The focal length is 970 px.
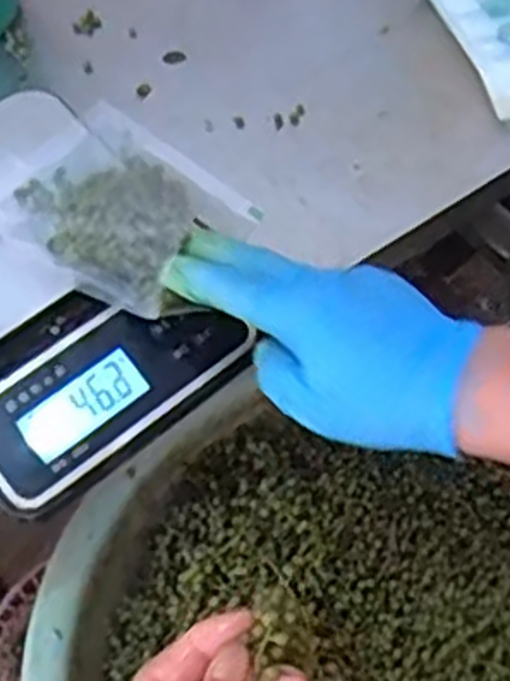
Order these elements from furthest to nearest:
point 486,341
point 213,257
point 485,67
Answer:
point 485,67, point 213,257, point 486,341

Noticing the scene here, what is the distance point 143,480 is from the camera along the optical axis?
0.621 metres

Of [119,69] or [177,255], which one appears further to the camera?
[119,69]

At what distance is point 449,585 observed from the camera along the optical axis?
1.873 ft

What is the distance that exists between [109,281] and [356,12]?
0.988 ft

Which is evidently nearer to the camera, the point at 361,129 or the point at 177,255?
the point at 177,255

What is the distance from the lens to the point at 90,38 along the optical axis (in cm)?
66.5

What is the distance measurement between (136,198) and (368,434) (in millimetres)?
163

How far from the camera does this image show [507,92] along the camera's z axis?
0.570 m

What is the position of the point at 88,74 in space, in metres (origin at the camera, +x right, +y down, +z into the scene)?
(-0.112, -0.177, 0.646)

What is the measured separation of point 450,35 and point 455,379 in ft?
1.004

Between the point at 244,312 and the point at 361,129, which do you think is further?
the point at 361,129

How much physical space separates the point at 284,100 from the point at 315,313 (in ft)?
0.811

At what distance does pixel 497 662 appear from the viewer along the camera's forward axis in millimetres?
536

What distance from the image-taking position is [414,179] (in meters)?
0.562

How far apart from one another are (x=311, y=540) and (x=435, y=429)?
19.8cm

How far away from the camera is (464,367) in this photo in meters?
0.387

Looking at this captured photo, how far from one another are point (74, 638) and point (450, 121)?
37.0 centimetres

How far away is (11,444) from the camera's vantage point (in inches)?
18.95

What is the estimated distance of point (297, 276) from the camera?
427mm

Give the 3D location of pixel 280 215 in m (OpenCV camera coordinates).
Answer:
(0.015, -0.071, 0.554)

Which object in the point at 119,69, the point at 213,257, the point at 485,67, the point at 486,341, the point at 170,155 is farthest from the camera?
the point at 119,69

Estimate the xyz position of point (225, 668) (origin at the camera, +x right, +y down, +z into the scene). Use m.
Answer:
(-0.010, 0.119, 0.375)
